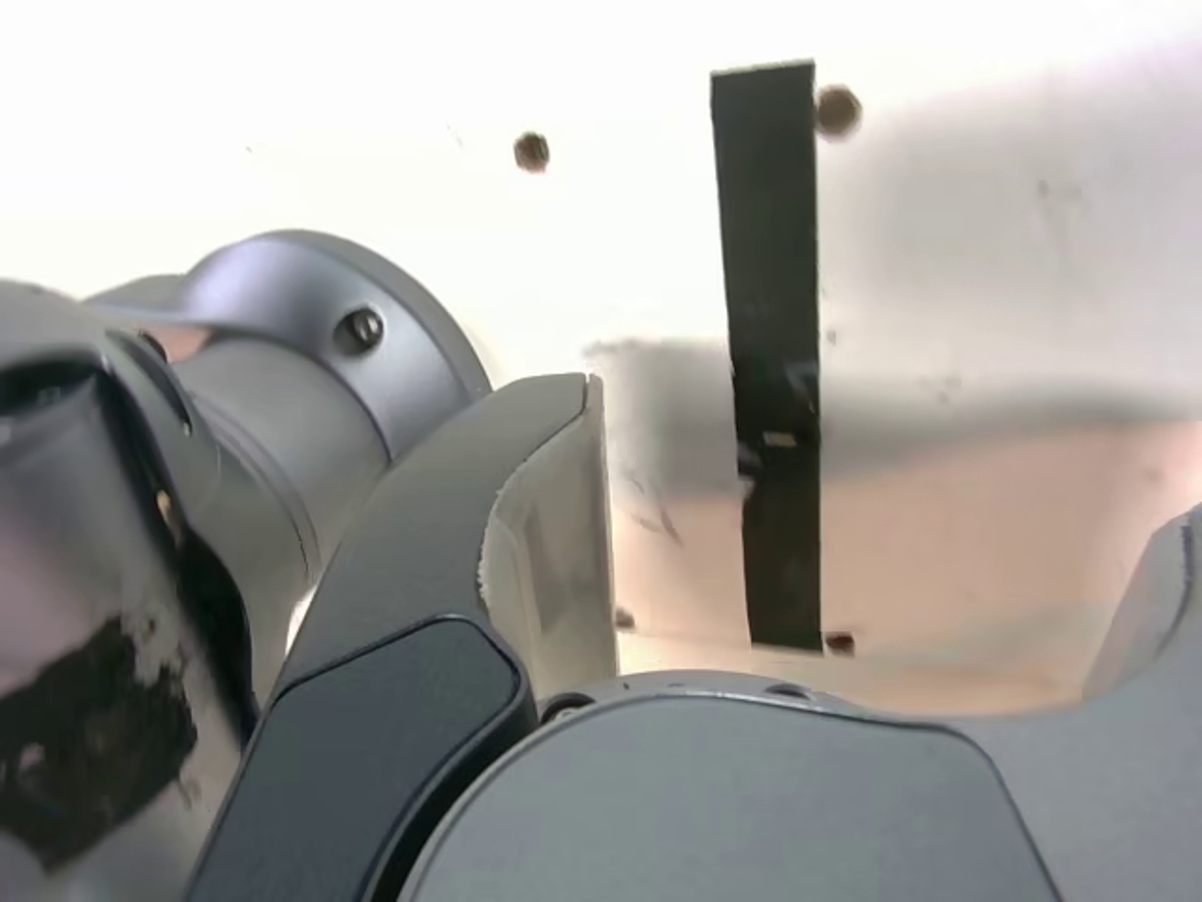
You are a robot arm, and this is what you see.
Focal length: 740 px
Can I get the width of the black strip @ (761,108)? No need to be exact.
approx. 2 cm
